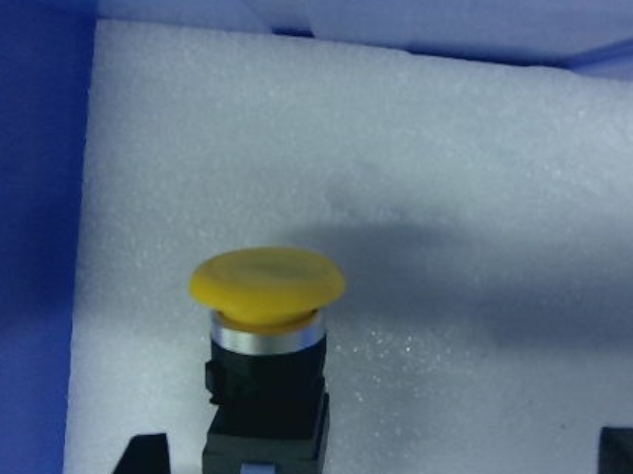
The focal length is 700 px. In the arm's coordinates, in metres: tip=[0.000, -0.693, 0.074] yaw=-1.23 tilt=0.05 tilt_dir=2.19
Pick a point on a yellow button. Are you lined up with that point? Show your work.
Yellow button: at (265, 289)
Spot straight below the gripper: (374, 371)
Error right in the picture ≈ -0.028 m
Error up in the picture ≈ 0.034 m
Picture right, in the arm's axes = (cos(yaw), sin(yaw)) = (cos(-1.23), sin(-1.23)) = (0.334, -0.942)
Picture up, in the arm's axes = (-sin(yaw), cos(yaw)) = (0.942, 0.334)
Move = error right × picture right + error up × picture up = -0.028 × (0.334, -0.942) + 0.034 × (0.942, 0.334) = (0.023, 0.038) m
Target = tip + move = (0.000, -0.693) + (0.023, 0.038) = (0.023, -0.655) m
Length of the move = √(0.023² + 0.038²) = 0.044 m
Lined up (within 0.02 m)? 0.044 ≥ 0.02, so no
